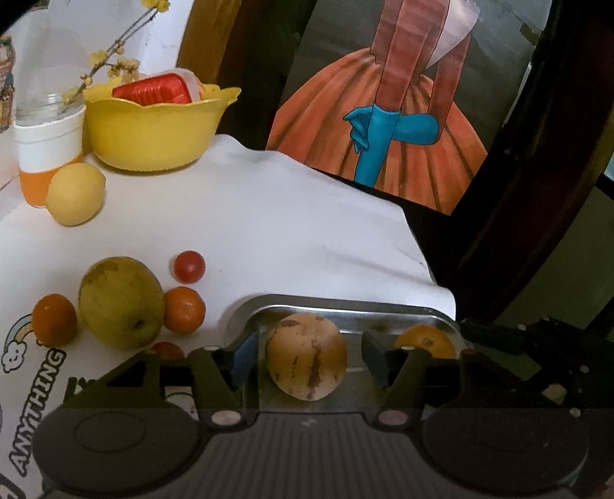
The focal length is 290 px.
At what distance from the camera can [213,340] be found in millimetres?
173

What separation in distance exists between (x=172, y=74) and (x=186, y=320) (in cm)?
25.7

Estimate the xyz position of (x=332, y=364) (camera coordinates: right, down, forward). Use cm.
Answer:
(1.2, 5.2, 14.6)

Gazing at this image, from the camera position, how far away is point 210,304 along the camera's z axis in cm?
19.4

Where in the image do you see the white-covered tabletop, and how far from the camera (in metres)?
(269, 215), 0.306 metres

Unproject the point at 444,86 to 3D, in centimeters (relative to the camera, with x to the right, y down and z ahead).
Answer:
(34.3, -45.6, 55.4)

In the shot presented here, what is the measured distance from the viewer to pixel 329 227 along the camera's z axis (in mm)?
330

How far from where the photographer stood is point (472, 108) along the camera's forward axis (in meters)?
0.59

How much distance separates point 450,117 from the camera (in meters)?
0.61

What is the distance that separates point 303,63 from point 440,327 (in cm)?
60.6

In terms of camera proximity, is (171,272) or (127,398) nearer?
(127,398)

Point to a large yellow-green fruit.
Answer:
(121,302)

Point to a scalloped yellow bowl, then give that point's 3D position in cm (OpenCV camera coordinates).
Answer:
(154, 133), at (-15.8, -13.6, 23.5)

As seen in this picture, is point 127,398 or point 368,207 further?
point 368,207

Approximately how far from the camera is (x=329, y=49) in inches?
19.84

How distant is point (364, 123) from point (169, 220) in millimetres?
560

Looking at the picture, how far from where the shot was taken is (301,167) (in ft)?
1.46

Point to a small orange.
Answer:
(54, 319)

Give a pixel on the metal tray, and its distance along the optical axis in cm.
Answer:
(345, 307), 21.3 cm

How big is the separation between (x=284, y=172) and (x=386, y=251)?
192 millimetres

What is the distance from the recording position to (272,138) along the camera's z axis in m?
0.65

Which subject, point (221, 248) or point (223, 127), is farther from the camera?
point (223, 127)

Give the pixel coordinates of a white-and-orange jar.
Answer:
(48, 152)
